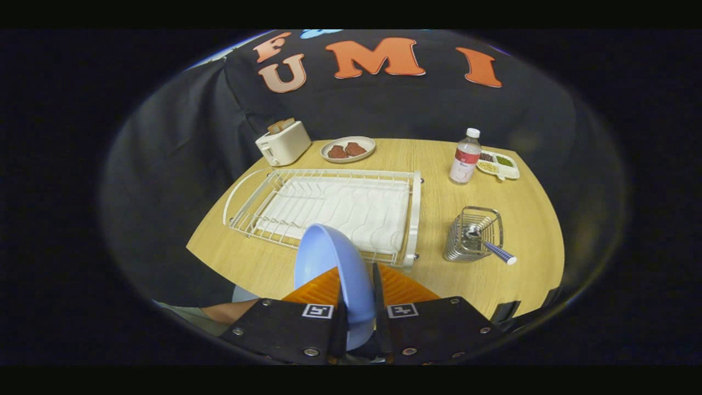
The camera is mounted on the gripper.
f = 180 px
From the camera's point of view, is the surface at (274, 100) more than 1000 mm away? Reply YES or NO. NO
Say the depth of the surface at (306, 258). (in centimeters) ~24.5 cm
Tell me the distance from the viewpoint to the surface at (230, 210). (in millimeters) ~536 mm
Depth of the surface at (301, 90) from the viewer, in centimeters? ~61.8 cm
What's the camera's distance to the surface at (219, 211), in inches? ~21.7 in
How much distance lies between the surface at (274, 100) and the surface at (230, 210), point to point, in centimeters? ~64.3 cm
